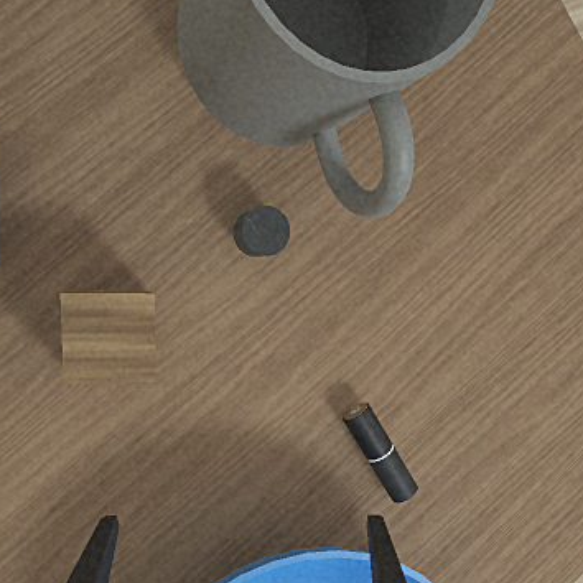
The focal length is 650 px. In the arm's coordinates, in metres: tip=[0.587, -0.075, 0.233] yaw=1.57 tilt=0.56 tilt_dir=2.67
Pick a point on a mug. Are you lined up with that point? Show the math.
Mug: at (313, 89)
Where the gripper would land: (172, 396)
Error right in the image ≈ 0.037 m
Error up in the image ≈ 0.108 m
Image right, in the arm's axes = (cos(yaw), sin(yaw)) = (cos(1.57), sin(1.57)) = (0.001, 1.000)
Image up, in the arm's axes = (-sin(yaw), cos(yaw)) = (-1.000, 0.001)
Move = error right * image right + error up * image up = 0.037 * (0.001, 1.000) + 0.108 * (-1.000, 0.001) = (-0.108, 0.037) m
Target = tip + move = (0.587, -0.075) + (-0.108, 0.037) = (0.479, -0.038) m
Distance to move = sqrt((-0.108)^2 + 0.037^2) = 0.114 m
Lined up (within 0.02 m)? 0.114 >= 0.02, so no
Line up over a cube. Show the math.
Cube: at (107, 336)
Where the gripper would land: (172, 396)
Error right in the image ≈ -0.026 m
Error up in the image ≈ 0.030 m
Image right, in the arm's axes = (cos(yaw), sin(yaw)) = (cos(1.57), sin(1.57)) = (0.001, 1.000)
Image up, in the arm's axes = (-sin(yaw), cos(yaw)) = (-1.000, 0.001)
Move = error right * image right + error up * image up = -0.026 * (0.001, 1.000) + 0.030 * (-1.000, 0.001) = (-0.030, -0.026) m
Target = tip + move = (0.587, -0.075) + (-0.030, -0.026) = (0.557, -0.101) m
Distance to move = sqrt((-0.030)^2 + (-0.026)^2) = 0.040 m
Lined up before moving (within 0.02 m)? 0.040 >= 0.02, so no
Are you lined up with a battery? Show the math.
Battery: at (379, 452)
Where the gripper would land: (172, 396)
Error right in the image ≈ 0.092 m
Error up in the image ≈ -0.028 m
Image right, in the arm's axes = (cos(yaw), sin(yaw)) = (cos(1.57), sin(1.57)) = (0.001, 1.000)
Image up, in the arm's axes = (-sin(yaw), cos(yaw)) = (-1.000, 0.001)
Move = error right * image right + error up * image up = 0.092 * (0.001, 1.000) + (-0.028) * (-1.000, 0.001) = (0.028, 0.092) m
Target = tip + move = (0.587, -0.075) + (0.028, 0.092) = (0.615, 0.017) m
Distance to move = sqrt(0.028^2 + 0.092^2) = 0.096 m
Lined up (within 0.02 m)? 0.096 >= 0.02, so no
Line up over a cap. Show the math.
Cap: at (262, 231)
Where the gripper would land: (172, 396)
Error right in the image ≈ 0.037 m
Error up in the image ≈ 0.070 m
Image right, in the arm's axes = (cos(yaw), sin(yaw)) = (cos(1.57), sin(1.57)) = (0.001, 1.000)
Image up, in the arm's axes = (-sin(yaw), cos(yaw)) = (-1.000, 0.001)
Move = error right * image right + error up * image up = 0.037 * (0.001, 1.000) + 0.070 * (-1.000, 0.001) = (-0.070, 0.037) m
Target = tip + move = (0.587, -0.075) + (-0.070, 0.037) = (0.517, -0.038) m
Distance to move = sqrt((-0.070)^2 + 0.037^2) = 0.079 m
Lined up before moving (within 0.02 m)? 0.079 >= 0.02, so no
